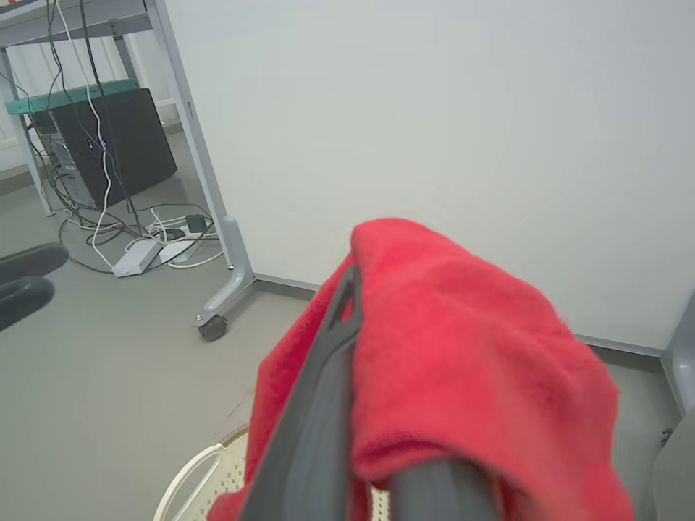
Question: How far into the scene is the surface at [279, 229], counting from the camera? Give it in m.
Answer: About 0.837 meters.

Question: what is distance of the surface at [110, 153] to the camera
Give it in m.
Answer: Close to 1.552 meters.

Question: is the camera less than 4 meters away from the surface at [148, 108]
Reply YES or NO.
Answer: YES

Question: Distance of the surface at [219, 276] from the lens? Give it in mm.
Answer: I'd estimate 1116 millimeters.

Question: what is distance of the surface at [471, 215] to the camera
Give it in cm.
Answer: I'd estimate 61.3 centimeters.

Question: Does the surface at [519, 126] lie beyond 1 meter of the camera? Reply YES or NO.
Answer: NO

